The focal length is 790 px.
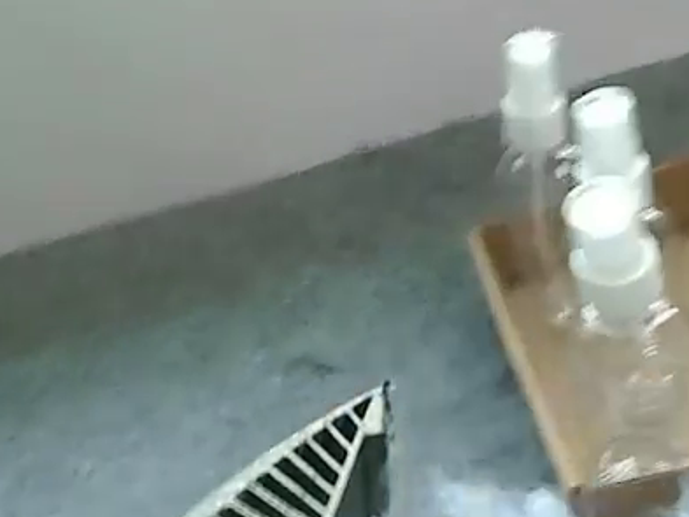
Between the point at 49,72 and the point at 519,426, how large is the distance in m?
0.35

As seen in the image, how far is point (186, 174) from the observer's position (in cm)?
54.3

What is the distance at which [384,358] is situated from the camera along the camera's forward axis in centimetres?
38.6

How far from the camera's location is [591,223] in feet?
0.66

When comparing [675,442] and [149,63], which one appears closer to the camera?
[675,442]

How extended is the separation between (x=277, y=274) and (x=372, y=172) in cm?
9.8

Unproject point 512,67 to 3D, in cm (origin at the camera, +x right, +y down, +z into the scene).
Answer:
(6.0, -6.8, 28.2)

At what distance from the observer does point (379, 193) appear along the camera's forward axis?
490 millimetres

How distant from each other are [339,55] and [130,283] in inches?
7.49

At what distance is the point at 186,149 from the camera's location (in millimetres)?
532

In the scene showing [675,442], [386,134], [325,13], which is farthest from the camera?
[386,134]

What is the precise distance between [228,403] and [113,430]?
6.2 cm

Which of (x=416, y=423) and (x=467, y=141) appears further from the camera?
(x=467, y=141)

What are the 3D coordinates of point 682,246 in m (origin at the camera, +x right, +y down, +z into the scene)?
(0.165, -0.006, 0.375)

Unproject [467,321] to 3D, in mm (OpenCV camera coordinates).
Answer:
(61, 31, 386)

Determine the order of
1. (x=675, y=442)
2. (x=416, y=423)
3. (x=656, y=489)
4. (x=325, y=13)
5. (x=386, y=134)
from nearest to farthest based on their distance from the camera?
(x=656, y=489)
(x=675, y=442)
(x=416, y=423)
(x=325, y=13)
(x=386, y=134)

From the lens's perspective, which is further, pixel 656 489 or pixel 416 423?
pixel 416 423

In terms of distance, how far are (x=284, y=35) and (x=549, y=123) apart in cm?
23.9

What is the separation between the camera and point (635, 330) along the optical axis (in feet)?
0.76

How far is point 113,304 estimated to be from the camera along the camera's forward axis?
1.607 feet

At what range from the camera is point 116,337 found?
1.524 ft

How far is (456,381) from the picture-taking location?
361 mm

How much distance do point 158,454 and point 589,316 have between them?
236mm
